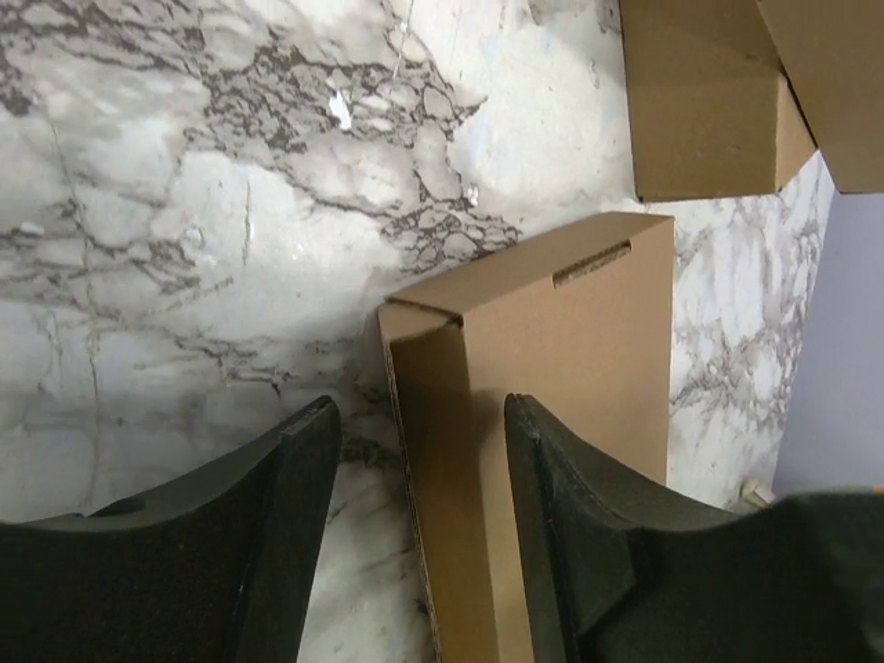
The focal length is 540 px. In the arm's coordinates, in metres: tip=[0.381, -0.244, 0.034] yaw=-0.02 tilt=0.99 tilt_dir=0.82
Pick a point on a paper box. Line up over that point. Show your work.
Paper box: at (830, 42)
Spot straight below the gripper: (397, 398)
Offset right in the picture: about 0.126 m
Offset up in the picture: about 0.107 m
Picture right, in the arm's axes = (cos(yaw), sin(yaw)) = (cos(-0.02), sin(-0.02)) = (1.000, -0.020)
Picture up, in the arm's axes = (-sin(yaw), cos(yaw)) = (0.020, 1.000)
Move = offset right * picture right + offset up * picture up = 0.126 * (1.000, -0.020) + 0.107 * (0.020, 1.000) = (0.128, 0.104) m
Target = tip + move = (0.381, -0.244) + (0.128, 0.104) = (0.509, -0.140) m
Length of the move = sqrt(0.128^2 + 0.104^2) = 0.165 m
Lined up already (within 0.02 m)? 0.165 >= 0.02, so no
